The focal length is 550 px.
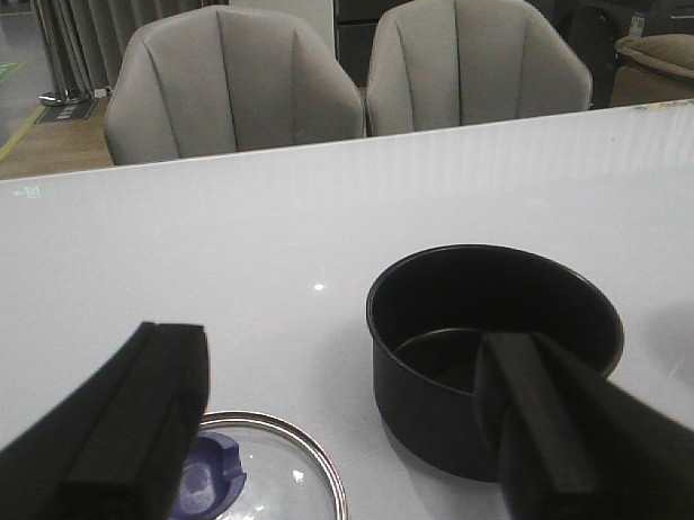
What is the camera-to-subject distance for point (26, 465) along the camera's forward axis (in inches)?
2.76

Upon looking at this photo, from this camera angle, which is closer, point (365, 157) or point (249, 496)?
point (249, 496)

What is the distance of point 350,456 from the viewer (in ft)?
1.304

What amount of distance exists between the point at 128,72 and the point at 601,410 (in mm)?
1081

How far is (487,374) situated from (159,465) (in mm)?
58

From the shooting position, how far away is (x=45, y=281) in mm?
592

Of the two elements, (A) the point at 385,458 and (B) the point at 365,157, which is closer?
(A) the point at 385,458

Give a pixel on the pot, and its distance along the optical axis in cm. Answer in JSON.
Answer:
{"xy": [433, 409], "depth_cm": 34.6}

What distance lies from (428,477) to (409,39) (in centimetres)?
97.6

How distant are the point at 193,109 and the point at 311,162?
0.380m

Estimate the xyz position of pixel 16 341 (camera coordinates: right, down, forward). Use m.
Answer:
(-0.304, 0.075, 0.513)

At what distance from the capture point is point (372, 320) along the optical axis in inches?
14.98

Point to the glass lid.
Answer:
(281, 476)

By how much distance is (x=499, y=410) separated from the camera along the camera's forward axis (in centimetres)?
9.7

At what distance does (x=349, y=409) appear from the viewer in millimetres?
432

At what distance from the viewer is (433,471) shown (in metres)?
0.385

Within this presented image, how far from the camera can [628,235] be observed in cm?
63.0

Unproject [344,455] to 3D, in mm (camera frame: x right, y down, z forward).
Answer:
(-2, 138, 398)

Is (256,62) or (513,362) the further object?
(256,62)
